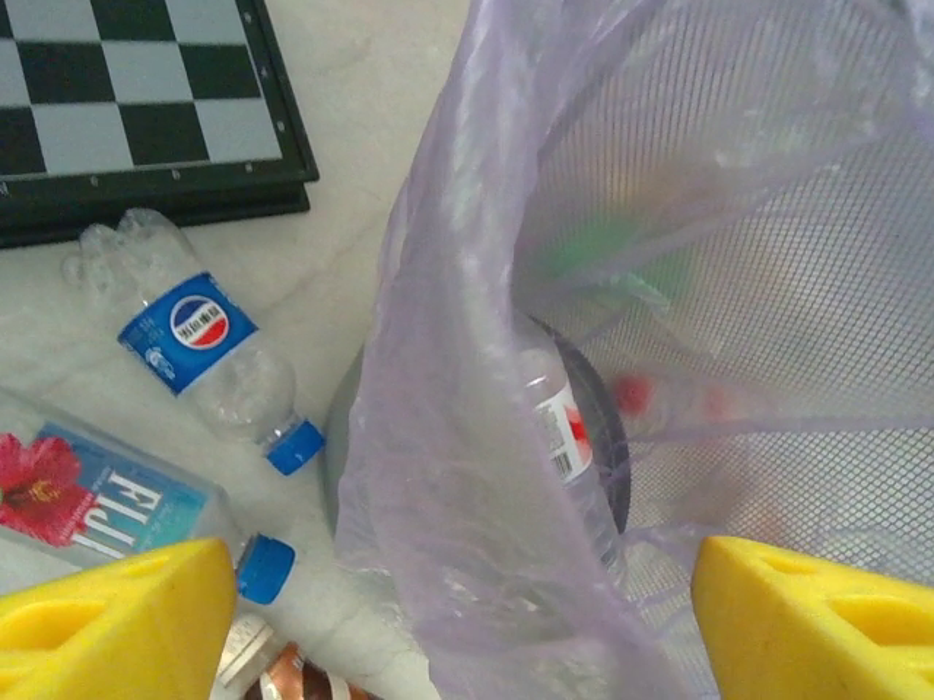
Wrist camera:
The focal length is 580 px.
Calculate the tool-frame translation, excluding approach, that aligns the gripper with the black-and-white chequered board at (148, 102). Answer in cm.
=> left by 17.5 centimetres, up by 5.8 centimetres
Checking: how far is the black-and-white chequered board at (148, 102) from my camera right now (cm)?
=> 32.0 centimetres
